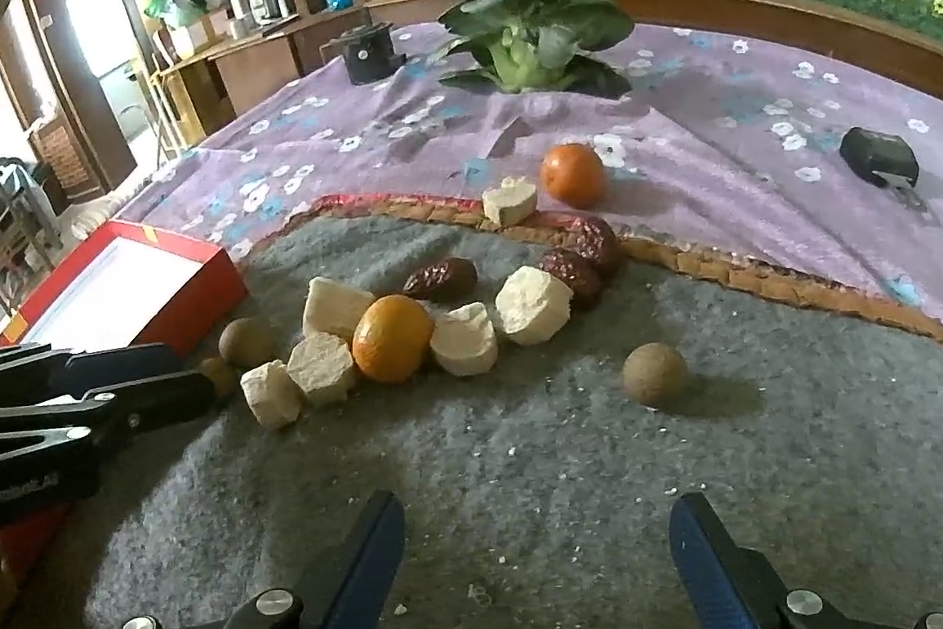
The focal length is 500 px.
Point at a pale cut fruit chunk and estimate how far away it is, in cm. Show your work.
Position in the image: (465, 348)
Endpoints: (434, 354), (495, 331)
Apparent span = √((495 - 434)² + (354 - 331)²) = 65 px
Physical span ≈ 2.4 cm
Depth = focal length × physical span / apparent span = 500 × 2.4 / 65 = 18.5 cm
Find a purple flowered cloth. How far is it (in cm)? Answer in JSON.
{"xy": [737, 141], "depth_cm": 30.1}
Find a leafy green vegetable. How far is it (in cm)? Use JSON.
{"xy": [529, 20], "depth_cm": 31.7}
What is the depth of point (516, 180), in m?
0.241
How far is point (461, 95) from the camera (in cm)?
39.5
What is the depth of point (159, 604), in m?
0.138
